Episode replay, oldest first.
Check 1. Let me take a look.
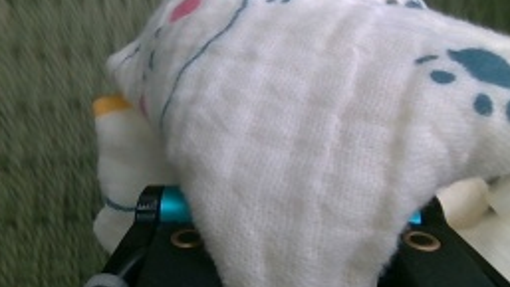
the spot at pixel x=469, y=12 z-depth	0.19 m
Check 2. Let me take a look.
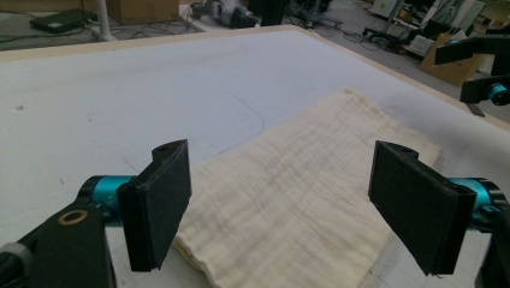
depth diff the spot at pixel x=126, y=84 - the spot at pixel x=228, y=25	-2.05 m
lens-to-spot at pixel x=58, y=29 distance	1.69 m
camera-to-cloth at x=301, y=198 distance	0.21 m
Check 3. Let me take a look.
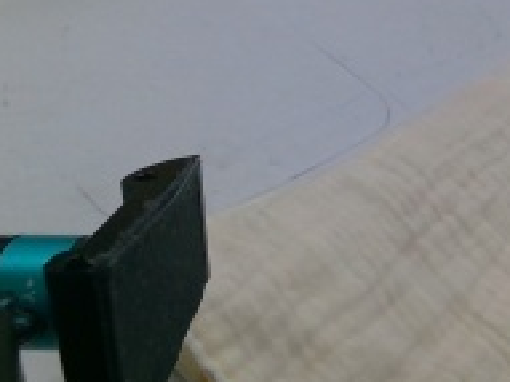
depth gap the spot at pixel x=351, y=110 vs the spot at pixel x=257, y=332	0.11 m
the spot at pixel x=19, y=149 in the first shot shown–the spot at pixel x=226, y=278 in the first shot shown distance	0.12 m
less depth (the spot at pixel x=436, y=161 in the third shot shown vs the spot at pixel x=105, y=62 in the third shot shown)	the spot at pixel x=436, y=161 in the third shot shown
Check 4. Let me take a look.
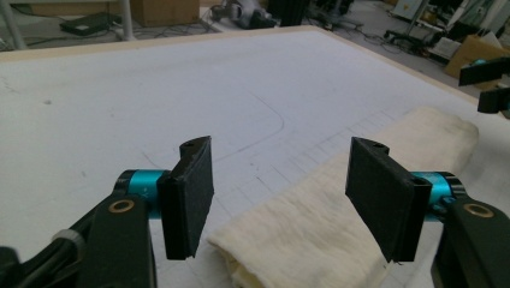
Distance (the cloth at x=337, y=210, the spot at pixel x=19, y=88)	0.30 m
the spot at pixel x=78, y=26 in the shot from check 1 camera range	0.17 m
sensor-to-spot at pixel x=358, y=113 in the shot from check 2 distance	0.33 m
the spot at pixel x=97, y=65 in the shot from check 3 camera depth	0.27 m
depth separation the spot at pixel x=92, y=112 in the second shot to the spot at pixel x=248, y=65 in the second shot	0.15 m
